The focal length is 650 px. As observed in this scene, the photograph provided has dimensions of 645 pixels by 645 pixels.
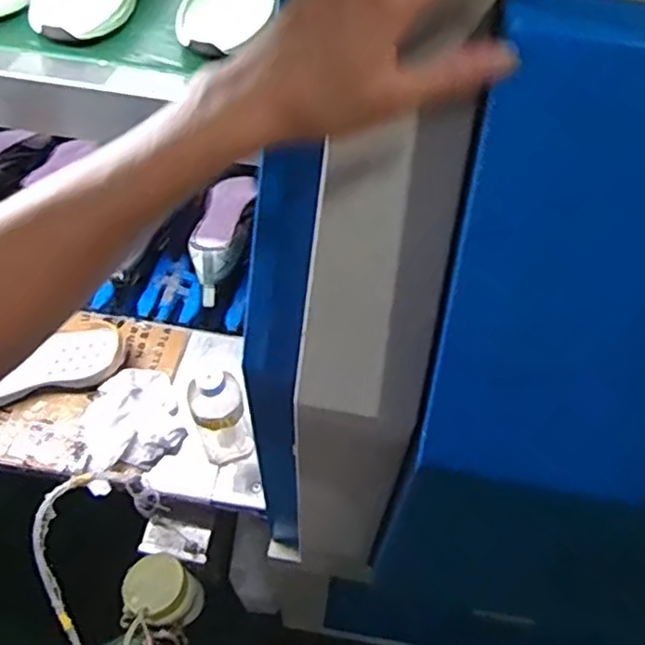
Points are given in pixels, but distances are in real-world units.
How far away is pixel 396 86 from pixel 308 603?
115.8 centimetres

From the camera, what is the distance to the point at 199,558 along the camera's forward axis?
861 mm

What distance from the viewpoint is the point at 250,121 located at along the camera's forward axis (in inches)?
11.32

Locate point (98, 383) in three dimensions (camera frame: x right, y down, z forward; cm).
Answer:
(-29.9, 8.0, 88.8)

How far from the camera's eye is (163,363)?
929mm

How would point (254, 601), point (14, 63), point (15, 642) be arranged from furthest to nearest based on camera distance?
1. point (15, 642)
2. point (254, 601)
3. point (14, 63)

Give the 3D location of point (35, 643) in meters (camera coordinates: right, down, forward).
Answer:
(-0.631, 0.705, 1.500)

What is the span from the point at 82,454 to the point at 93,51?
493 mm

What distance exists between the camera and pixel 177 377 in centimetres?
92.3

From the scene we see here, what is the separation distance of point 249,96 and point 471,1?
13.2 centimetres

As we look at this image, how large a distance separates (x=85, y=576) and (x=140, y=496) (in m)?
0.462

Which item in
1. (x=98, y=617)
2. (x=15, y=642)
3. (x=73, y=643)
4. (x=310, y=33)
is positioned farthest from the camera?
(x=15, y=642)

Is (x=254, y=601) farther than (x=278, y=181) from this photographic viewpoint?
Yes

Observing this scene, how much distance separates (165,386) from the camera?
0.917 meters

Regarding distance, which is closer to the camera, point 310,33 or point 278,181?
point 310,33

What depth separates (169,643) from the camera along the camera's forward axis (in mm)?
874

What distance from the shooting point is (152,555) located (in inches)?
32.70

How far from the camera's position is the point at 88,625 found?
1.128 meters

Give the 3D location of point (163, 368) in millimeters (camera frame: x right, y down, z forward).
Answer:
(-223, 63, 925)

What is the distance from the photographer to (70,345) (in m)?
0.909

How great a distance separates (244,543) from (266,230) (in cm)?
99.3

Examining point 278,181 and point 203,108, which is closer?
point 203,108

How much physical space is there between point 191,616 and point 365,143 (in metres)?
0.727
